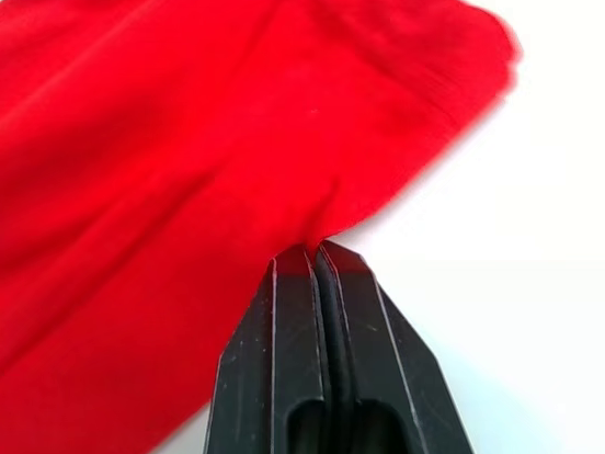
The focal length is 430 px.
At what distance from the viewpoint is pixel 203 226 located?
0.100 metres

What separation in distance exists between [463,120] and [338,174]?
0.103 feet

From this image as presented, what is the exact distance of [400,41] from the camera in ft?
0.344

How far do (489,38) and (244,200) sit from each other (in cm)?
7.1

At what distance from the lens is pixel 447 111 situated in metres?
0.099

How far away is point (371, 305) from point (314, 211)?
0.110 feet

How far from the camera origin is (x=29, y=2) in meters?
0.124

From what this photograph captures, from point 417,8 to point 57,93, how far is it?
0.325ft

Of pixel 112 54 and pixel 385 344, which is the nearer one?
pixel 385 344

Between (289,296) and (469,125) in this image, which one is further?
(469,125)

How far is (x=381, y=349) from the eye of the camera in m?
0.062

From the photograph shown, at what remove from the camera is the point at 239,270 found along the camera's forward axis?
0.321 feet

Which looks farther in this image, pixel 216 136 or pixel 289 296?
pixel 216 136

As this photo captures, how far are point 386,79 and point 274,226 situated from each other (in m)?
0.045

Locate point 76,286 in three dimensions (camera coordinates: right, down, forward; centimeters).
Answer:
(-5.3, 1.4, 9.8)

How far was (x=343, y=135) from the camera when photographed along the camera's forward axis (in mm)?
102

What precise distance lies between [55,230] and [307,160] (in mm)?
67

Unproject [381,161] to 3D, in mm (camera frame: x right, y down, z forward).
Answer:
(18, -15, 99)

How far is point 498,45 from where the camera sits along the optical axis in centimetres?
10.4

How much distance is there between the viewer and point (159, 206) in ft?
0.336

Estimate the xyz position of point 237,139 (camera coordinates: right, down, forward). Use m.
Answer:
(-0.016, -0.021, 0.104)
